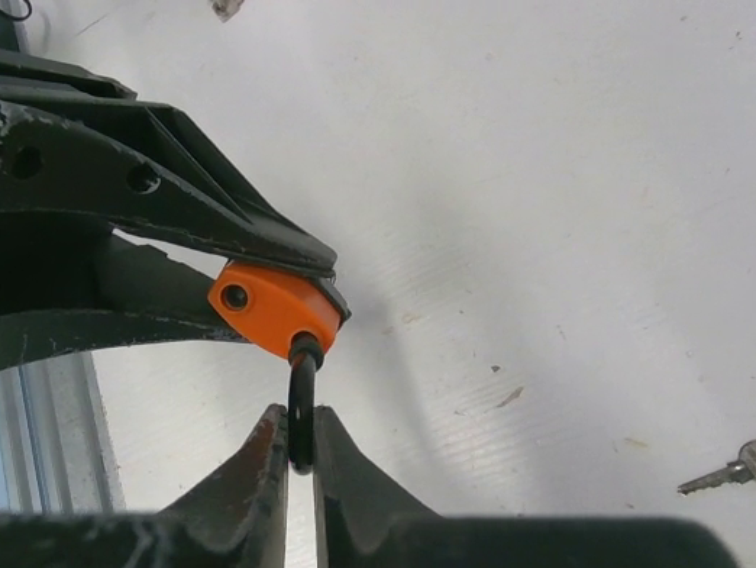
Along where the gripper points, the separation between its tips and the orange lock is 4.0cm.
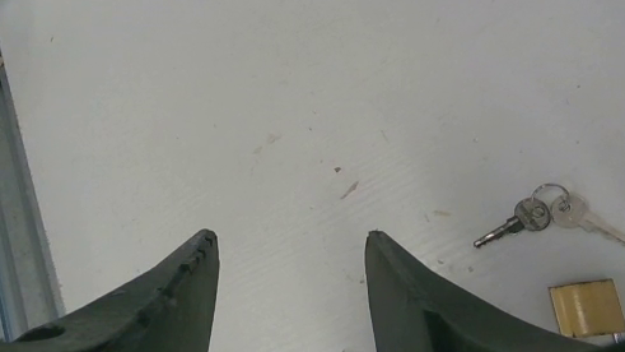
Along where the gripper points, the separation between its tips and the key at 531,214 is 7.8cm.
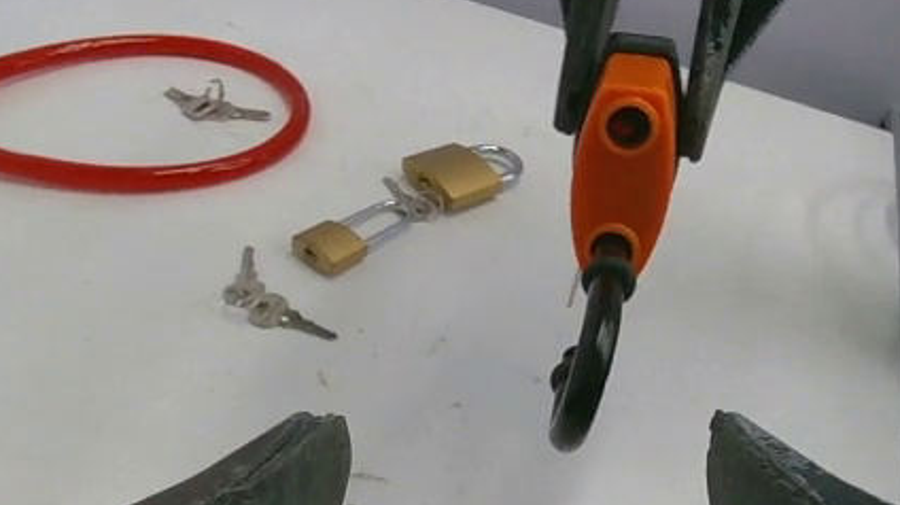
Along where the gripper points, the separation between its tips and the brass padlock at 461,175 is 30.3cm.
